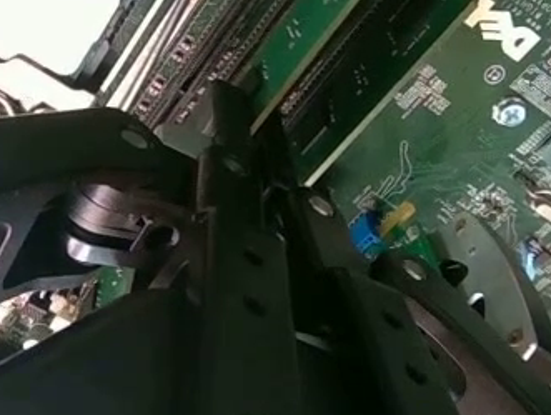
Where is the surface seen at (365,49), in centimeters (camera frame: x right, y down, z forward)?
(2.1, -3.8, 15.9)

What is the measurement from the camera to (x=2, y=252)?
0.098 m

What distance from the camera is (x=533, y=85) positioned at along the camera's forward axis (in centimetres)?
17.7

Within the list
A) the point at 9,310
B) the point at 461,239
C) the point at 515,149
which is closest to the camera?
the point at 461,239

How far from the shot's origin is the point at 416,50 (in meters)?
0.140

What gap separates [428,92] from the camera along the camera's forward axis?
0.580ft

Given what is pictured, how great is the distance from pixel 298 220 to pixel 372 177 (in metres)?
0.073

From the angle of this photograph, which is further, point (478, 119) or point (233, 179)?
point (478, 119)

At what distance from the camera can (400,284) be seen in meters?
0.123

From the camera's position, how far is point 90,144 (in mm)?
108

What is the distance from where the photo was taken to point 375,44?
0.157m

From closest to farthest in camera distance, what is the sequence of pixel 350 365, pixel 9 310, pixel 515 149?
1. pixel 350 365
2. pixel 515 149
3. pixel 9 310

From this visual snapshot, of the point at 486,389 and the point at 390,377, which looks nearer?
the point at 390,377

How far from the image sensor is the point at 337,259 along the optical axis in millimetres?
119

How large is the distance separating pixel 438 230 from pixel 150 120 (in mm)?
80

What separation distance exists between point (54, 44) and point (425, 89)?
0.096 meters

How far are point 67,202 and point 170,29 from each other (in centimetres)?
6.8

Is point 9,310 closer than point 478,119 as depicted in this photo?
No

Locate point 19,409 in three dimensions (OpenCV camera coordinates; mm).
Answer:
(-26, 20, 65)

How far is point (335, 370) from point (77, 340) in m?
0.036

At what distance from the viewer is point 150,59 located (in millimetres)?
164

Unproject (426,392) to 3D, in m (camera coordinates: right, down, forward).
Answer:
(0.019, 0.023, 0.087)
